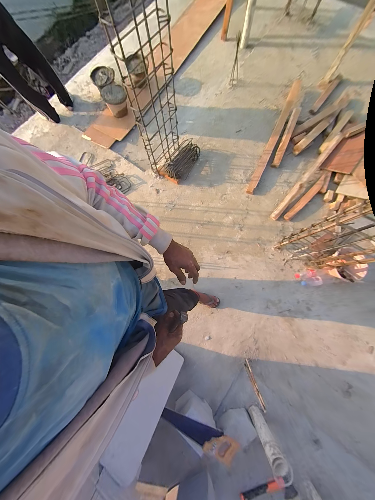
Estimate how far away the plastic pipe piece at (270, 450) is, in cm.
96.7
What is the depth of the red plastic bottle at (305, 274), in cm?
131.2
